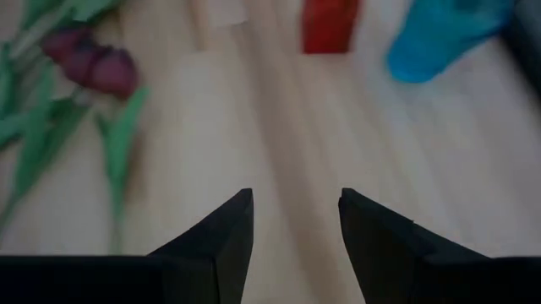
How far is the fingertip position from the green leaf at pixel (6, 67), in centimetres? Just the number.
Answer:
33.7
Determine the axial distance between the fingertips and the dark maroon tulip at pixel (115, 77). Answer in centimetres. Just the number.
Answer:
16.0
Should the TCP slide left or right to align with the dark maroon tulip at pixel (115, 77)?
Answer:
left
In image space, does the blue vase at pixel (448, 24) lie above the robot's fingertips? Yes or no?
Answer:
Yes.
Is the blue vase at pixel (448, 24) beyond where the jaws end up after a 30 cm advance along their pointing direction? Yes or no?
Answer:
No.
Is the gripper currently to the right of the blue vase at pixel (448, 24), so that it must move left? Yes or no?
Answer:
No.
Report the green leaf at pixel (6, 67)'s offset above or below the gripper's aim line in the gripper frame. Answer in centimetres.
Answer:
up by 4.0
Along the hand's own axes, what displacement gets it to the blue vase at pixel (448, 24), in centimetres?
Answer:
right by 11.8, up by 7.4 and forward by 12.5
